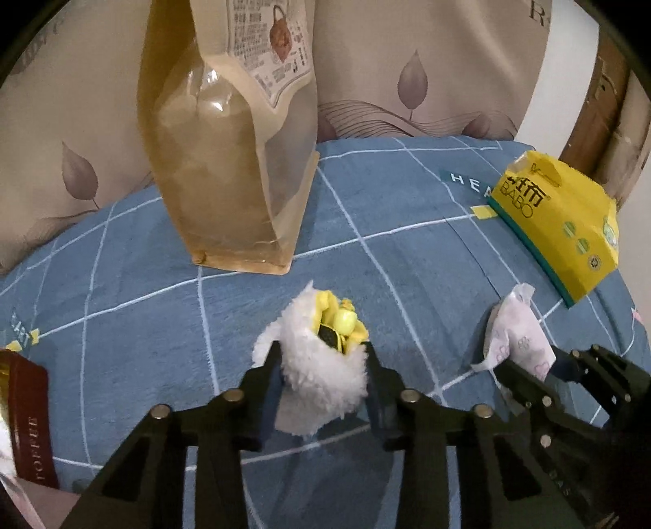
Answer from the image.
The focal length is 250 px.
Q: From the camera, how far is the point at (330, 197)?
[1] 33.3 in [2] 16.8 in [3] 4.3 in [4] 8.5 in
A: [4] 8.5 in
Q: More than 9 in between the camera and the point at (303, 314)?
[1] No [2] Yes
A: [1] No
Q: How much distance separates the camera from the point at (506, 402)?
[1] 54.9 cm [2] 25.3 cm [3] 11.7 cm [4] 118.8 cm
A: [3] 11.7 cm
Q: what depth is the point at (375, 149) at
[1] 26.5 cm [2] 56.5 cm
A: [1] 26.5 cm
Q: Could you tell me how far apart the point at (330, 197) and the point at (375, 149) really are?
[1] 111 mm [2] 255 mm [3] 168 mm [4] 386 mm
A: [1] 111 mm
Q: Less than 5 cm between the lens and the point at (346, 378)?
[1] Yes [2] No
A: [2] No
